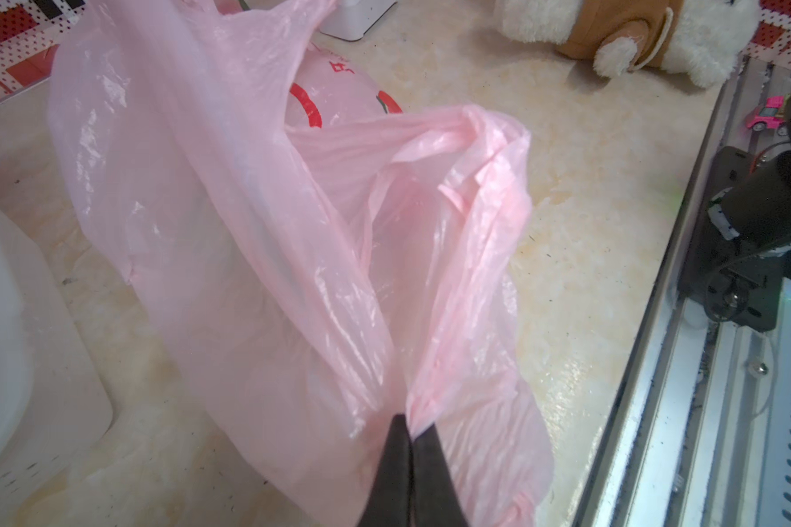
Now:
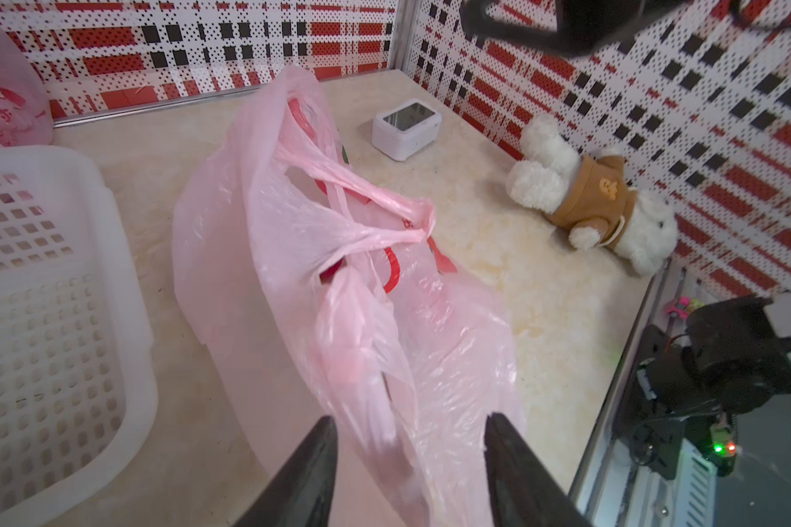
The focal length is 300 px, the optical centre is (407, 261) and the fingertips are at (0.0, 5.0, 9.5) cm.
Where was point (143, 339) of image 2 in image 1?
[7, 306]
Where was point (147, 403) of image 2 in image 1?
[14, 373]
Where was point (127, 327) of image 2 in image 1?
out of view
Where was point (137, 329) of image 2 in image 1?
out of view
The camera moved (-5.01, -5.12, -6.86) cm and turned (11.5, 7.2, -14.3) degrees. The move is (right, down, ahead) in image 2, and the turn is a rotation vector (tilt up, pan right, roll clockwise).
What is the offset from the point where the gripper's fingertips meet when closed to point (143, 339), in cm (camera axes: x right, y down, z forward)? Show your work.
In image 1: (7, 306)
Lens distortion: small
Without the rotation = (7, 306) rotated by (-11.5, -7.2, 14.3) degrees = (-136, 254)
Disparity in x = -136 - 143 = -279 px
Pixels from centre = -136 - 407 = -543 px
Depth = (focal length * move right - pixels from centre * move ahead) / disparity = (300 * (-5.01) - (-543) * (-6.86)) / (-279) = (-1503 - 3724.98) / (-279) = -5227.98 / (-279) = 18.7 cm
Right of the camera ~ -16.6 cm
Down from the camera ~ 4.6 cm
Offset = (right, down, depth) - fingertips = (-16.6, 4.6, 18.7) - (0.0, 5.0, 9.5) = (-16.6, -0.4, 9.2) cm
Between the fingers? no
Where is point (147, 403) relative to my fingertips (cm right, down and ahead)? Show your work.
In image 1: (14, 373)
Lens distortion: small
Without the rotation = (14, 373) rotated by (-11.5, -7.2, 14.3) degrees = (-180, 339)
Disparity in x = -180 - 147 = -327 px
Pixels from centre = -180 - 407 = -587 px
Depth = (focal length * move right - pixels from centre * move ahead) / disparity = (300 * (-5.01) - (-587) * (-6.86)) / (-327) = (-1503 - 4026.82) / (-327) = -5529.82 / (-327) = 16.9 cm
Right of the camera ~ -14.8 cm
Down from the camera ~ 7.5 cm
Offset = (right, down, depth) - fingertips = (-14.8, 7.5, 16.9) - (0.0, 5.0, 9.5) = (-14.8, 2.5, 7.4) cm
Between the fingers? no
